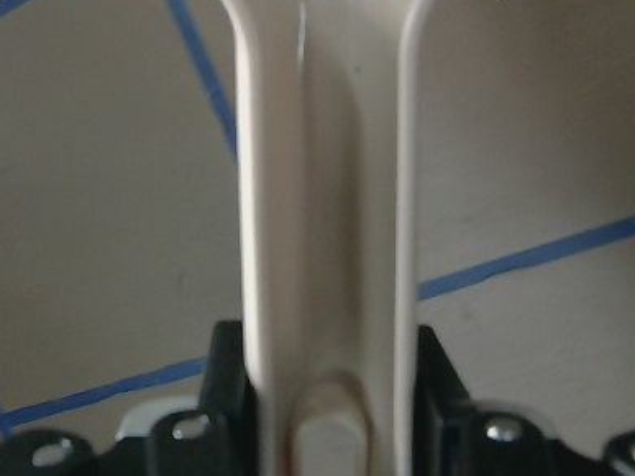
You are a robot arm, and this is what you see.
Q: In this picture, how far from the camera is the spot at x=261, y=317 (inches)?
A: 5.4 inches
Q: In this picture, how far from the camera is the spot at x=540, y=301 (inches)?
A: 15.9 inches
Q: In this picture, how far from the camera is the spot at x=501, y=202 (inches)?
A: 15.6 inches
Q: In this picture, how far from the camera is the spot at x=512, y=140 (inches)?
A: 15.2 inches
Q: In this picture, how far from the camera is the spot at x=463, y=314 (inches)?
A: 16.3 inches
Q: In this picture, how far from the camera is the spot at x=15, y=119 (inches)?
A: 17.5 inches
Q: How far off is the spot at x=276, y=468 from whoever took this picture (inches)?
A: 5.6 inches
